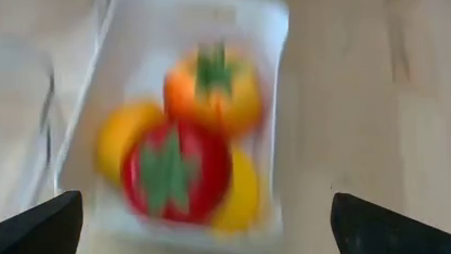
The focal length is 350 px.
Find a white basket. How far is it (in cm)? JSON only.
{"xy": [171, 15], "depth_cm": 30.8}
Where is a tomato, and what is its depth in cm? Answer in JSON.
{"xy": [177, 168], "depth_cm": 19.0}
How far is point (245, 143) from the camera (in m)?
0.291
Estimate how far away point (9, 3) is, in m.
0.378
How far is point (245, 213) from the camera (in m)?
0.249
